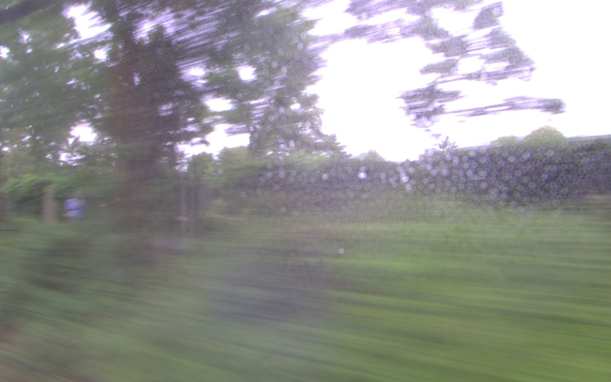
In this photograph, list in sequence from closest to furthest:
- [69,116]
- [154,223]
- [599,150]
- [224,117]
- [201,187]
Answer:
[154,223], [69,116], [599,150], [224,117], [201,187]

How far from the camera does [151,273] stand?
421cm

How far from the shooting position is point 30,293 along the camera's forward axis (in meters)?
4.39

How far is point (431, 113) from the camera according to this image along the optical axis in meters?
11.6

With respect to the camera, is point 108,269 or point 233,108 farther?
point 233,108

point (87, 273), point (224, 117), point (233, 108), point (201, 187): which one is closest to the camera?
point (87, 273)

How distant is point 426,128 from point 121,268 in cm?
999

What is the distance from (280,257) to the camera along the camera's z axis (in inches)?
98.5

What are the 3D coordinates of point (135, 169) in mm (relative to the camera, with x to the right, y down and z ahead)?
(-1896, -225, 4840)

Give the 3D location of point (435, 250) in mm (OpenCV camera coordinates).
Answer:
(675, 293, 2131)

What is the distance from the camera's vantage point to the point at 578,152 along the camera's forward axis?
830 cm

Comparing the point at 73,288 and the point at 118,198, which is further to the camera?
the point at 118,198

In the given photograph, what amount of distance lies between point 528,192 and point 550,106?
5344 mm

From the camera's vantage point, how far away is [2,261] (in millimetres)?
5346

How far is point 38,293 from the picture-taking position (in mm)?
4523

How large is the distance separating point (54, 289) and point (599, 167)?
30.6 ft

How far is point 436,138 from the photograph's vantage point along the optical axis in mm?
13126

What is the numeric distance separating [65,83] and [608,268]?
16.6ft

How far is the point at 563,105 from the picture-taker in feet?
42.4

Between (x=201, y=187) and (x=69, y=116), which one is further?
(x=201, y=187)

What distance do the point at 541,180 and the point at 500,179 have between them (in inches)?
31.8

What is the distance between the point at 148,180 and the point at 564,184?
8189mm

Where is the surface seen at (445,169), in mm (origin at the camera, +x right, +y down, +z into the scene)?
(3344, -478, 9907)
